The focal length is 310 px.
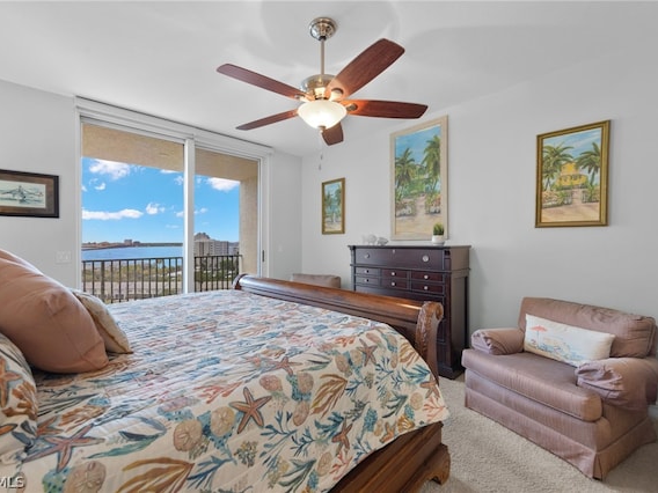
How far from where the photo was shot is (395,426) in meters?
1.35

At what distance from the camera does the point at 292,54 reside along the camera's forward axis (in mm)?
2231

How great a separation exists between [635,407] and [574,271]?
119 cm

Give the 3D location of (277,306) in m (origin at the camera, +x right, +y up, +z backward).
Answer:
(-0.35, -0.40, -2.02)

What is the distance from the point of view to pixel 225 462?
0.82 m

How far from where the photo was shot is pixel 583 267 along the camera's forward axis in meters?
2.56

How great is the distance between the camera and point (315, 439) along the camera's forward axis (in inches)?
41.7

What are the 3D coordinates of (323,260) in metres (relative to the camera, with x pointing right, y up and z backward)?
(-0.09, -0.22, -4.64)

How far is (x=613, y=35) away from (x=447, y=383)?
2869 millimetres

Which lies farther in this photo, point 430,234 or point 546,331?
point 430,234

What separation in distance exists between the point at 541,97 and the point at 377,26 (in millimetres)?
1707

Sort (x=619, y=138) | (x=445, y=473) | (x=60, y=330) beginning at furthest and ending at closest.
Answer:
(x=619, y=138) → (x=445, y=473) → (x=60, y=330)

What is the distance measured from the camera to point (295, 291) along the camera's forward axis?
2.19 m

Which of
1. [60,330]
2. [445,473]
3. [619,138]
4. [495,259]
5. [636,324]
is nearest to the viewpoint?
[60,330]

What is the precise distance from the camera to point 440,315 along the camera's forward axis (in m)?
1.52

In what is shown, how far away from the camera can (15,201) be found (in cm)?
254

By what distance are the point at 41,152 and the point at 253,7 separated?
95.2 inches

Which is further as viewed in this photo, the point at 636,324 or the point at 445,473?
the point at 636,324

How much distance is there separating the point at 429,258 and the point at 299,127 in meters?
2.17

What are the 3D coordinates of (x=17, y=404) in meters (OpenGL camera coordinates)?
(-0.70, -0.36, -0.65)

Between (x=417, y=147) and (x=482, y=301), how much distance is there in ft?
5.89

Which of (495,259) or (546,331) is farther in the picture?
(495,259)

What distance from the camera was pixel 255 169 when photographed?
4656mm
